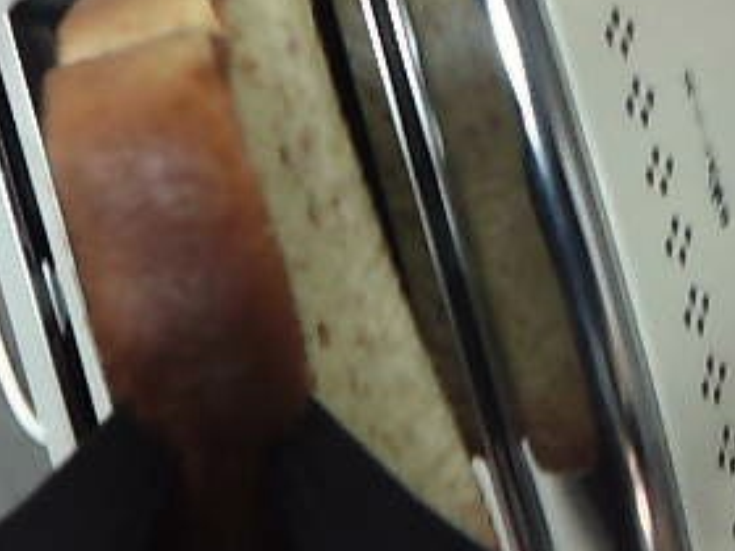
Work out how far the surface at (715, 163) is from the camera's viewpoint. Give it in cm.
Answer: Its depth is about 25.3 cm.
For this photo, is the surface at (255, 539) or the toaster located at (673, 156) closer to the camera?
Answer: The surface at (255, 539), it seems.
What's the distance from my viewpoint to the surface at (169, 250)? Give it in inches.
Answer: Around 4.1 in.
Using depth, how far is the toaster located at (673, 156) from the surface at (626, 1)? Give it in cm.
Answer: Straight line: 3.1 cm.
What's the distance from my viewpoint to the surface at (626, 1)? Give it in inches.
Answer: 9.1 in from the camera.
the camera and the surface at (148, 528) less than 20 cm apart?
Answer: yes
